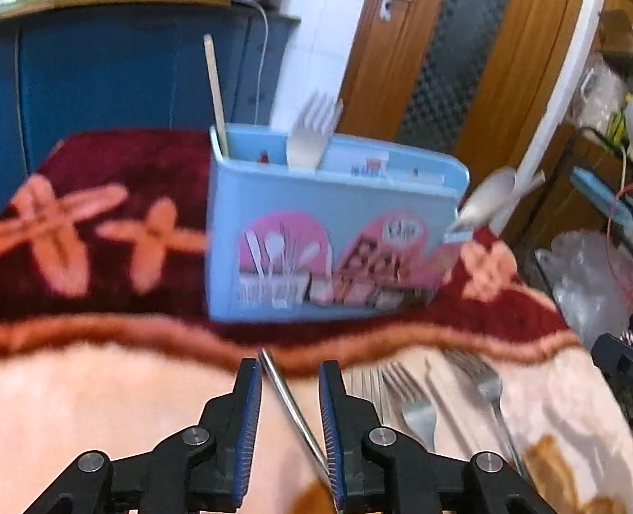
Tell me how far into the scene the surface at <358, 294> sits, measured from the camera.
~23.5 cm

Tell me how far into the scene the surface at <518, 55> sits, measured from the camera.
~107.8 cm

Tell me how far into the scene the surface at <498, 61> sits, measured from the camera.
~112.1 cm

Tell me how far into the scene the surface at <410, 51> sits, measured from the camera.
~118.5 cm

